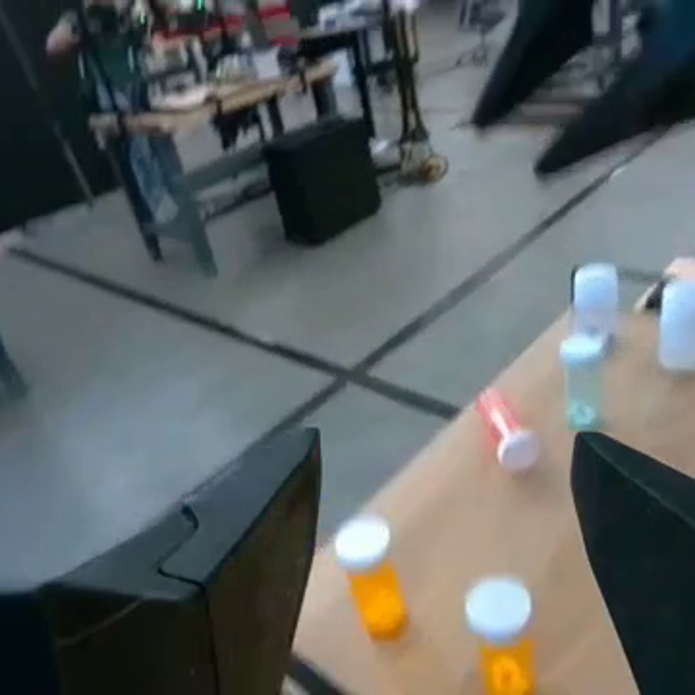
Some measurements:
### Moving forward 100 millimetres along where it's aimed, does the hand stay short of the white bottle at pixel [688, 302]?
yep

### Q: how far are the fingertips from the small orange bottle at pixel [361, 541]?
0.192 metres

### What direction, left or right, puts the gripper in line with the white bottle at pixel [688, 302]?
right

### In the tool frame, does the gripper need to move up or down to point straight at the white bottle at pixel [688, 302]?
down

